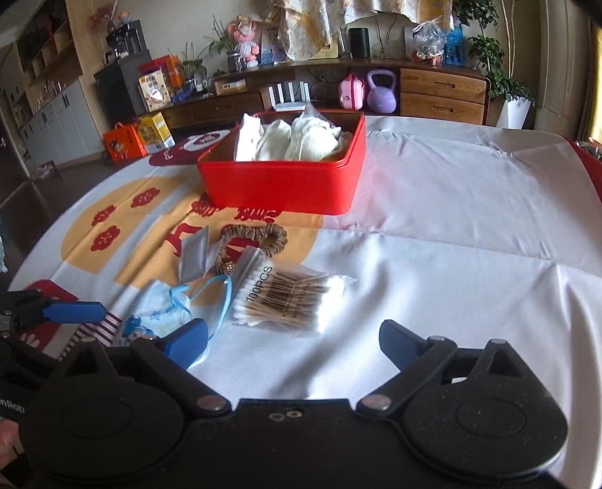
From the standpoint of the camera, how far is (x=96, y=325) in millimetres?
224

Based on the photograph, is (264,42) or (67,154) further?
(67,154)

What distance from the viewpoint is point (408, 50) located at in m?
1.285

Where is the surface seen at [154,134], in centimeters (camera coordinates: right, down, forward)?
(-110.8, -95.7, 185.4)

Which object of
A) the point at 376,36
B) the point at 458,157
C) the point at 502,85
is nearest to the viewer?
the point at 458,157

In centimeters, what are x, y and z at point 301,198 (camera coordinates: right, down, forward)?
(0.7, -6.2, 29.5)

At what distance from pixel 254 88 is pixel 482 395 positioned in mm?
1964

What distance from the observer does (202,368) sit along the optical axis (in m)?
0.191

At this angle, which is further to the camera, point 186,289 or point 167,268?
point 167,268

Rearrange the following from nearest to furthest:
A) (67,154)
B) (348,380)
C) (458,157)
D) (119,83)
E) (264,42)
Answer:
(348,380), (458,157), (264,42), (119,83), (67,154)

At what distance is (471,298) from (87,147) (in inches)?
138.91

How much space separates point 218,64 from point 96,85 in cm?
138.3

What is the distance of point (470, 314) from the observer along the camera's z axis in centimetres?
18.7

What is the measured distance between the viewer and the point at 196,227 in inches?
12.39

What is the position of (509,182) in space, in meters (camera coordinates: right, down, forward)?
(0.305, -0.105, 0.302)

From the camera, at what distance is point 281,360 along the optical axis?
189 millimetres

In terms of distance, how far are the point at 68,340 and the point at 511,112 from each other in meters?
1.904

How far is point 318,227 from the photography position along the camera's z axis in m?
0.287

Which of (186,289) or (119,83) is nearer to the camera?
(186,289)

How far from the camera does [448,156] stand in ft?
1.193

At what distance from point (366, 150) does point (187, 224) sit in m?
0.281

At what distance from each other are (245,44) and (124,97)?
1139 millimetres

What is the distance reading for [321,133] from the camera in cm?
27.8
